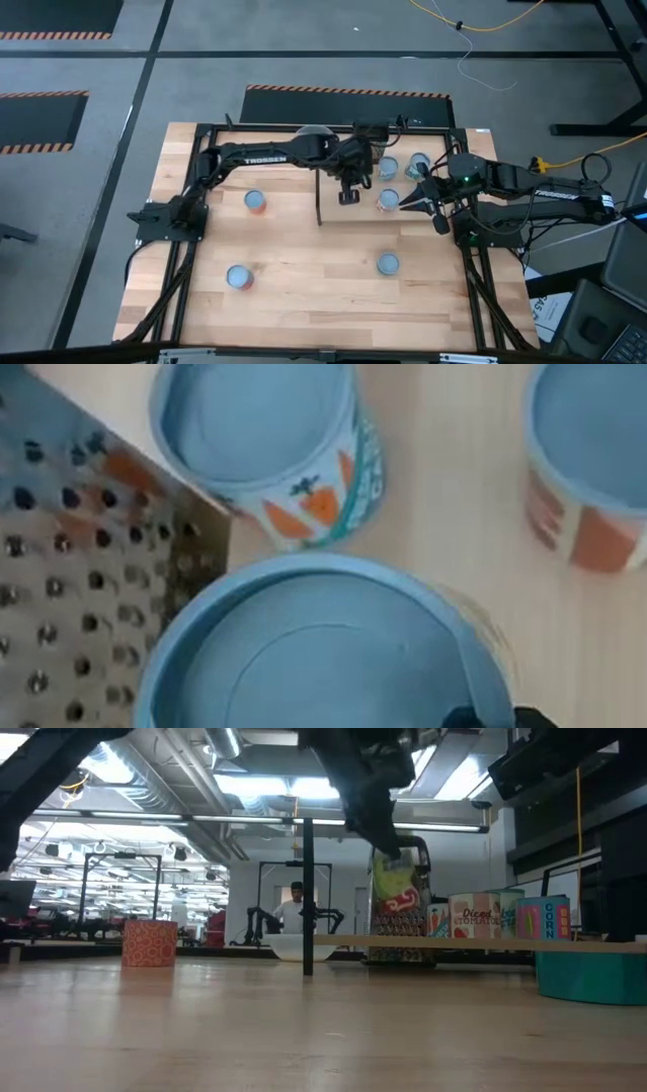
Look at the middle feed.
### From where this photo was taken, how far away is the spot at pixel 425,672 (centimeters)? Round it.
The estimated depth of the spot at pixel 425,672 from the camera is 11 cm.

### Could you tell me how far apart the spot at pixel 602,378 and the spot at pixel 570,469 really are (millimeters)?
In the real scene, the spot at pixel 602,378 and the spot at pixel 570,469 are separated by 29 mm, point to point.

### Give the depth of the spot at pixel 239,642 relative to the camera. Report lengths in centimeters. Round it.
The z-distance from the camera to the spot at pixel 239,642 is 12 cm.

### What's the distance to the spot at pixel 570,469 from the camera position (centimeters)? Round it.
Measured from the camera, the spot at pixel 570,469 is 18 cm away.

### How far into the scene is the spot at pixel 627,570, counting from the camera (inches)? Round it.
Measured from the camera, the spot at pixel 627,570 is 8 in away.

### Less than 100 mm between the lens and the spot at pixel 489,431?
No

